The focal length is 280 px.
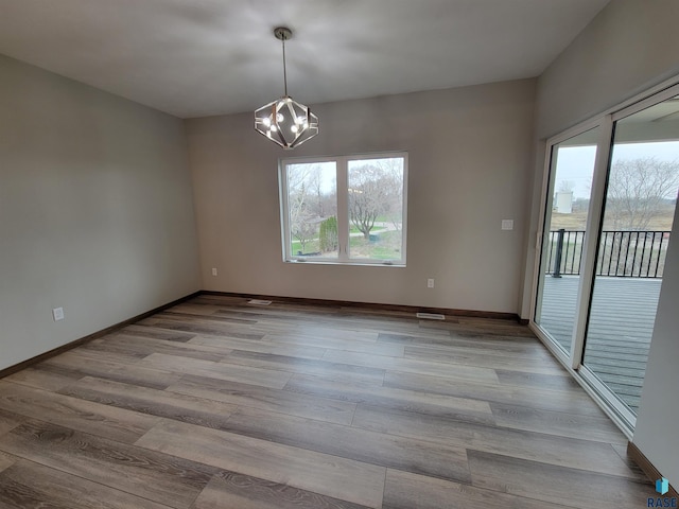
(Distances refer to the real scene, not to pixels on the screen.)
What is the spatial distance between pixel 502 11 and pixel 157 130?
388 centimetres

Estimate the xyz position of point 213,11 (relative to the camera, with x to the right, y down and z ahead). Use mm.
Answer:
(-824, -1595, 1826)

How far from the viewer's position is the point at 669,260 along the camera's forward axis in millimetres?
1351

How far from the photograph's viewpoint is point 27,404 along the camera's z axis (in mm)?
2002

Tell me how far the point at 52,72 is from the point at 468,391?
14.8 feet

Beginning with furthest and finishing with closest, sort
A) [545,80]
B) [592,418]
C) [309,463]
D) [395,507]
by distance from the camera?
[545,80], [592,418], [309,463], [395,507]

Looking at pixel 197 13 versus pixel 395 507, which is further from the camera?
pixel 197 13

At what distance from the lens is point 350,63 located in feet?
8.25

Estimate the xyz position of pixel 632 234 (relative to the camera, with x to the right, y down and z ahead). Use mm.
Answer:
(2142, -143, 2035)

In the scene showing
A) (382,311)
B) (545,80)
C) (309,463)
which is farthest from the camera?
(382,311)

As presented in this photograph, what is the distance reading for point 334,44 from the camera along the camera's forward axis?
222 cm

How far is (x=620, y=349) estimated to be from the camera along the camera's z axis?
2.30 meters

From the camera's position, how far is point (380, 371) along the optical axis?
2.33m

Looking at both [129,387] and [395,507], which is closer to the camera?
[395,507]

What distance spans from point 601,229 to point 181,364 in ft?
11.7

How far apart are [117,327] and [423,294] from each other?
3686mm

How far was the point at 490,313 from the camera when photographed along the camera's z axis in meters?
3.37

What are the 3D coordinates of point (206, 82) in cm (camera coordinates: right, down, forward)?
(-136, -176, 285)

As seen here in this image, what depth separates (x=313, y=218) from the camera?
3.90 metres

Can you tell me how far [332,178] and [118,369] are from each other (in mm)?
3012

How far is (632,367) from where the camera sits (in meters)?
2.11

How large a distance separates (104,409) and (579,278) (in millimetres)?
3635

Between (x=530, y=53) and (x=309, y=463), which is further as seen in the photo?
(x=530, y=53)
